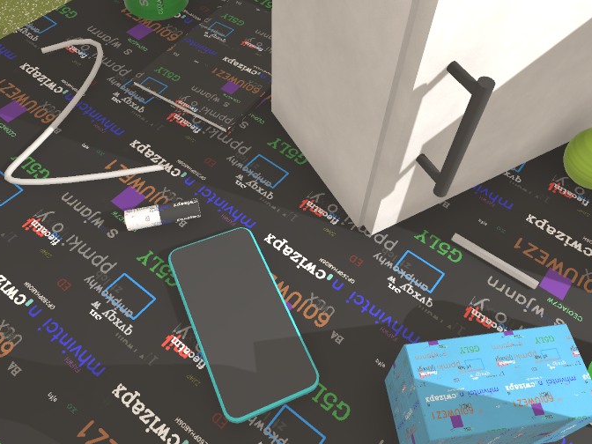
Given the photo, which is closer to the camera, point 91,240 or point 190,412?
point 190,412

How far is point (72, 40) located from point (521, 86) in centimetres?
48.8

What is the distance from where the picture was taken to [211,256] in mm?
472

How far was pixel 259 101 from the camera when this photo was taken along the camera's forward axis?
588 mm

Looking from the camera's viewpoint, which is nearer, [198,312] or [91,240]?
[198,312]

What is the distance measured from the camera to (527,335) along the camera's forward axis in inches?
14.56

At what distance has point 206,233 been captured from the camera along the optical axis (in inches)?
19.49

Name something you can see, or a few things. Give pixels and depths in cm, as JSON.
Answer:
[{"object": "book", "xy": [216, 67], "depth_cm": 60.8}, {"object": "battery", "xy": [161, 214], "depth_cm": 48.4}]

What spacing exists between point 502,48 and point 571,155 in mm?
202

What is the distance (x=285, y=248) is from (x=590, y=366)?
265 millimetres

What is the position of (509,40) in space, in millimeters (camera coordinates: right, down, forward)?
(144, -123, 367)

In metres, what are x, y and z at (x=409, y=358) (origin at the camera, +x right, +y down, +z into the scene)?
(0.074, 0.089, 0.357)

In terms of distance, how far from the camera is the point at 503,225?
514 mm

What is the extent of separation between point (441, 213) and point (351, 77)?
7.03 inches

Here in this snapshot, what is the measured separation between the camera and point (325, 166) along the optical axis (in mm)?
515

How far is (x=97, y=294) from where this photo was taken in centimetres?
45.6

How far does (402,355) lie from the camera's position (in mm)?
370
